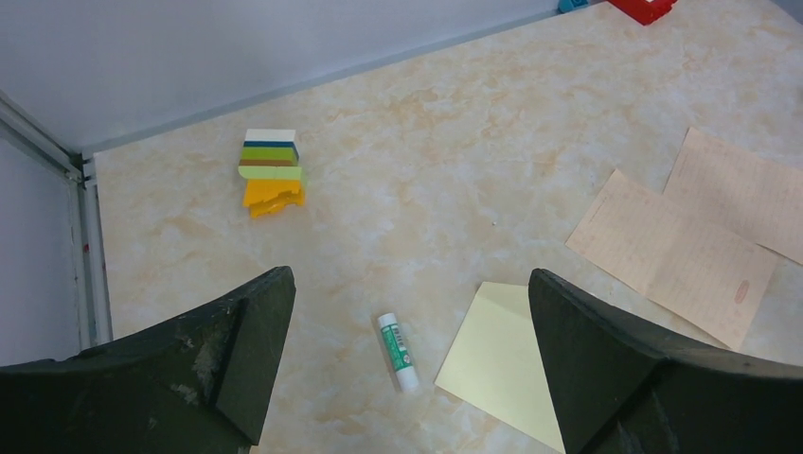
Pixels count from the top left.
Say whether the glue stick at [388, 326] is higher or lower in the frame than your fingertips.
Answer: In the frame, the glue stick at [388, 326] appears lower than the fingertips.
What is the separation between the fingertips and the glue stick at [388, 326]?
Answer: Distance is 301 mm.
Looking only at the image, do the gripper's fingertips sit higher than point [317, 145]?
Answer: No.
